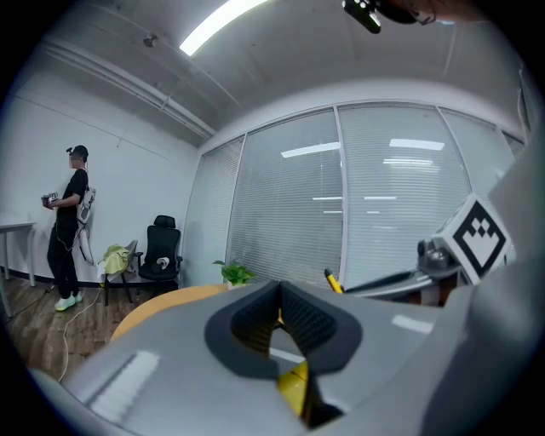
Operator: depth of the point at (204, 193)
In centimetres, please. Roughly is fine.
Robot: About 167 centimetres.
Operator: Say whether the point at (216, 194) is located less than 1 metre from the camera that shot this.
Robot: No.
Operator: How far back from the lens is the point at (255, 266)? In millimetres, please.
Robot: About 1063 millimetres.
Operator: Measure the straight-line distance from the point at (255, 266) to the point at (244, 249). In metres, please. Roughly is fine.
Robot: About 0.20 metres.
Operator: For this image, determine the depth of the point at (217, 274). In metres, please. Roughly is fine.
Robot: About 1.28 metres.
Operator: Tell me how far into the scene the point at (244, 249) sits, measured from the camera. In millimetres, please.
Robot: About 1150 millimetres.
